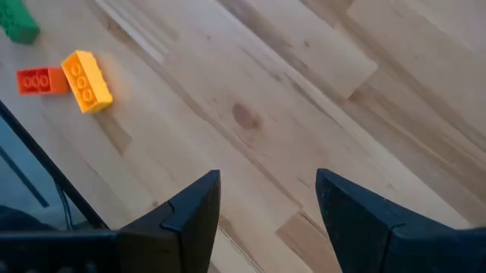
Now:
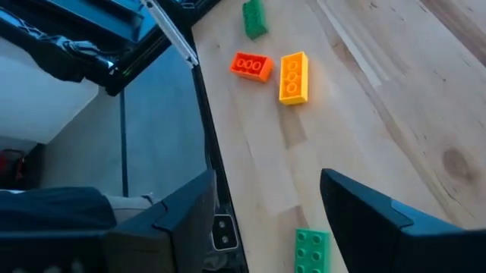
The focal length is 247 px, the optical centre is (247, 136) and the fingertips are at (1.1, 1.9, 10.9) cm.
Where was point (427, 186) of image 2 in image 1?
[233, 144]
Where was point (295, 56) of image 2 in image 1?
[72, 58]
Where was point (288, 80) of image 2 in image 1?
[80, 87]
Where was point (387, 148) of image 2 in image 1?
[193, 121]
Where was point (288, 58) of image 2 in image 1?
[68, 62]
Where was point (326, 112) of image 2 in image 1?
[133, 104]
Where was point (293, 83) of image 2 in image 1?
[86, 90]
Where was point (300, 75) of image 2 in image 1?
[87, 78]
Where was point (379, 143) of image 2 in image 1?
[185, 119]
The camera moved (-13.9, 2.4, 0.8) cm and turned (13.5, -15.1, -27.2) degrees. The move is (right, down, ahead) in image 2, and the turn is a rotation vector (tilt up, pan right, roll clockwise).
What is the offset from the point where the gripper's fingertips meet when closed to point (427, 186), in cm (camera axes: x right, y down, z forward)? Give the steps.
Match in image 1: (233, 144)
Lens distortion: small
With the camera's turn undone = (233, 144) rotated by (-13.5, 15.1, 27.2) degrees = (281, 211)
Shift in x = 281 - 427 = -146 px
Pixels from centre = 281 - 247 = 34 px
Depth = (focal length * move right - pixels from centre * move ahead) / shift = (247 * (-13.9) - 34 * 0.8) / (-146) = (-3433.3 - 27.2) / (-146) = -3460.5 / (-146) = 23.7 cm
Right of the camera: about 17.5 cm
Down from the camera: about 4.9 cm
Offset = (right, down, depth) - fingertips = (17.5, 4.9, 23.7) - (1.1, 1.9, 10.9) = (16.4, 3.0, 12.8) cm
Between the fingers? no
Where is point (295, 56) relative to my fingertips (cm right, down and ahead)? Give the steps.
Match in image 1: (72, 58)
Lens distortion: small
With the camera's turn undone = (72, 58) rotated by (-13.5, 15.1, 27.2) degrees = (193, 77)
Shift in x = 193 - 295 = -102 px
Pixels from centre = 193 - 247 = -54 px
Depth = (focal length * move right - pixels from centre * move ahead) / shift = (247 * (-13.9) - (-54) * 0.8) / (-102) = (-3433.3 - (-43.2)) / (-102) = -3390.1 / (-102) = 33.2 cm
Right of the camera = (x - centre x) * depth / focal length = (295 - 247) * 33.2 / 247 = 6.5 cm
Down from the camera = (y - centre y) * depth / focal length = (56 - 136) * 33.2 / 247 = -10.8 cm
Offset = (right, down, depth) - fingertips = (6.5, -10.8, 33.2) - (1.1, 1.9, 10.9) = (5.4, -12.7, 22.3) cm
Between the fingers? no
